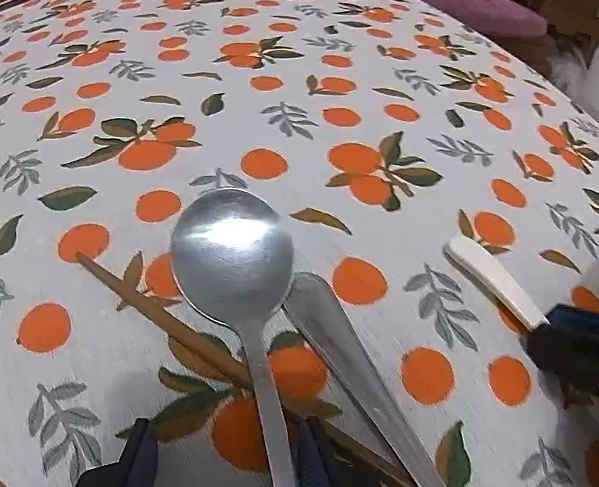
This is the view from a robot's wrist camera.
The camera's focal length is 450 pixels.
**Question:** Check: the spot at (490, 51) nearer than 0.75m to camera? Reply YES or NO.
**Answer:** YES

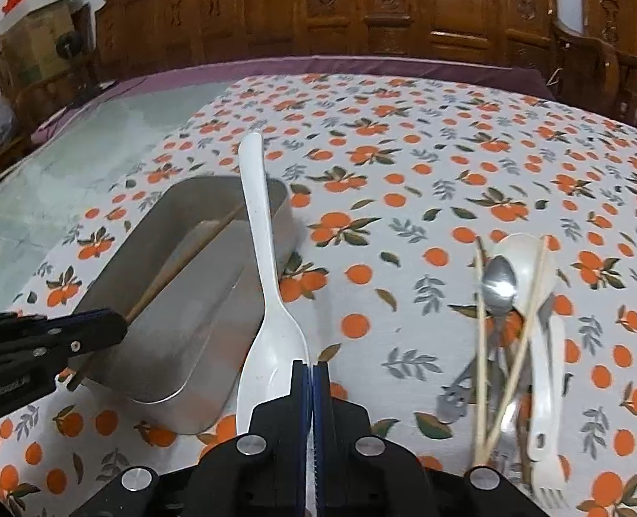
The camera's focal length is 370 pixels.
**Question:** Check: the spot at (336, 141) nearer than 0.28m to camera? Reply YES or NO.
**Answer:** NO

